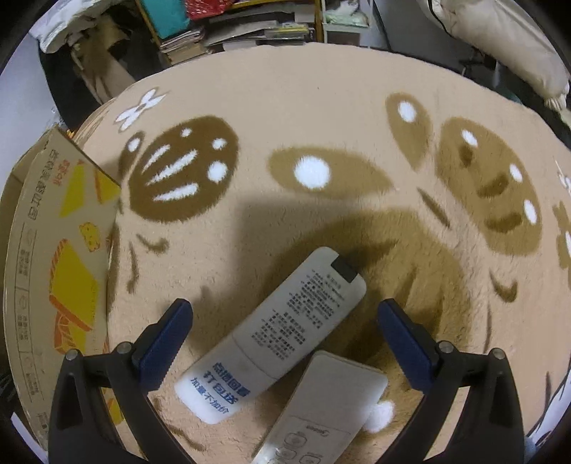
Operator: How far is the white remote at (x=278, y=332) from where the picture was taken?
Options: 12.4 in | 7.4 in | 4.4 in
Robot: 4.4 in
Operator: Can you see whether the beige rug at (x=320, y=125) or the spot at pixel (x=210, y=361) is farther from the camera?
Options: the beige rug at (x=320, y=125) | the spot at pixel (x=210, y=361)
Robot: the beige rug at (x=320, y=125)
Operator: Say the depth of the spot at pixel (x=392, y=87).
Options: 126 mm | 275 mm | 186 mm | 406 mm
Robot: 186 mm
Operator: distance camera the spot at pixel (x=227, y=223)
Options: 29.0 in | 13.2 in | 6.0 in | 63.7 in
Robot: 6.0 in
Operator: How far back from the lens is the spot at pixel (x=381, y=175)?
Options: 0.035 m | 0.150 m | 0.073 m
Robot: 0.150 m
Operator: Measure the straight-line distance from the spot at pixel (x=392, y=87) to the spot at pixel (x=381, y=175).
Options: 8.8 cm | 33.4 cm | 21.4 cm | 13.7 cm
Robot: 13.7 cm
